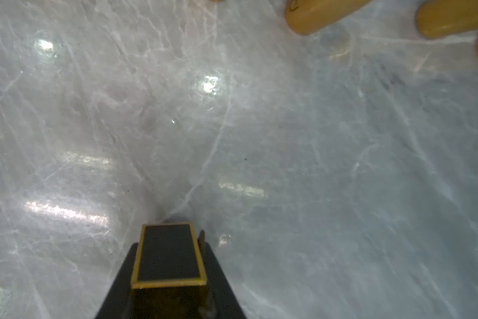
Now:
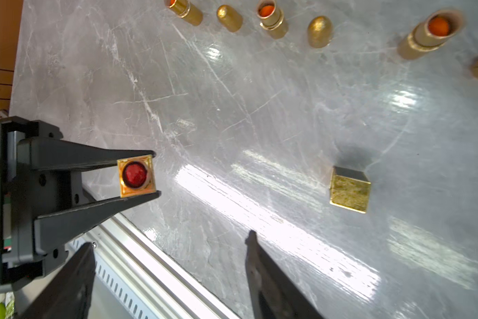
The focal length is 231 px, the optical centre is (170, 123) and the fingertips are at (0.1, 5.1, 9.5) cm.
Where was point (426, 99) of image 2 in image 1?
[243, 68]
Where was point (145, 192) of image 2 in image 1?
out of view
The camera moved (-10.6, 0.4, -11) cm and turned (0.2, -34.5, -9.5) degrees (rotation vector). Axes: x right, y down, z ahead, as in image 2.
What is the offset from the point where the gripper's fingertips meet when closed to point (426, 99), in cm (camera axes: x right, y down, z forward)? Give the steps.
Same point in image 1: (243, 68)
Lens distortion: small
With the camera's turn undone = (243, 68) rotated by (-0.2, 34.5, 9.5) degrees = (481, 74)
Parallax in x = 481 − 426 = 55 px
Pixels from centre = 481 − 170 = 311 px
Depth = (focal length × move right − pixels from centre × move ahead) ÷ parallax = (231 × (-10.6) − 311 × (-11)) ÷ 55 = (-2448.6 − (-3421)) ÷ 55 = 972.4 ÷ 55 = 17.7 cm
Right of the camera ≈ 19.7 cm
Down from the camera ≈ -1.7 cm
Offset = (right, down, depth) − fingertips = (19.7, -1.7, 17.7) − (0.1, 5.1, 9.5) = (19.6, -6.8, 8.2) cm
Between the fingers? no
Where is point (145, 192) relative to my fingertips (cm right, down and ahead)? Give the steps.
Same point in image 1: out of view, so can't triangulate
Depth ≈ 15.4 cm
Right of the camera ≈ -1.7 cm
Down from the camera ≈ 4.3 cm
Offset = (right, down, depth) − fingertips = (-1.7, 4.3, 15.4) − (0.1, 5.1, 9.5) = (-1.8, -0.8, 5.9) cm
Between the fingers? no
